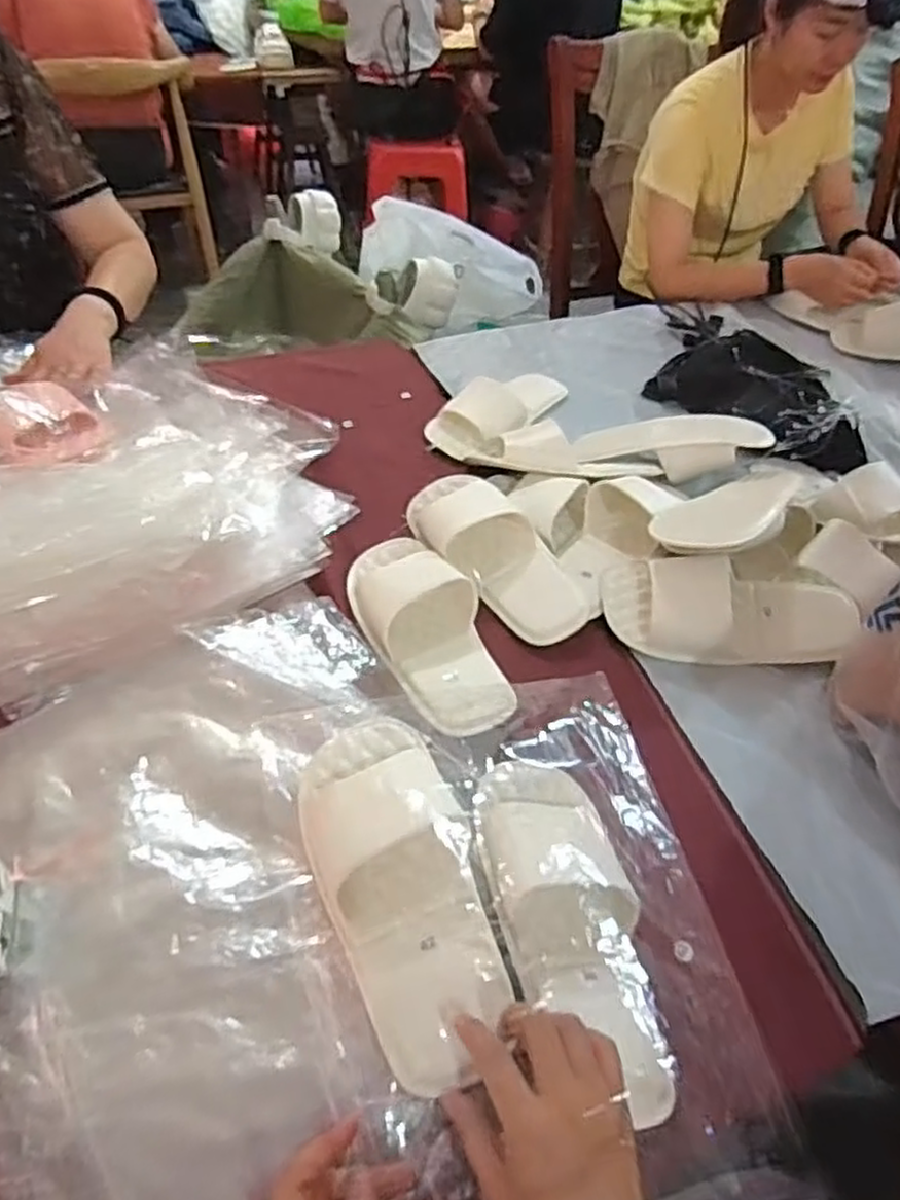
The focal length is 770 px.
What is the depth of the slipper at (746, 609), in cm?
72.9
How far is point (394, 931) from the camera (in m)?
0.475
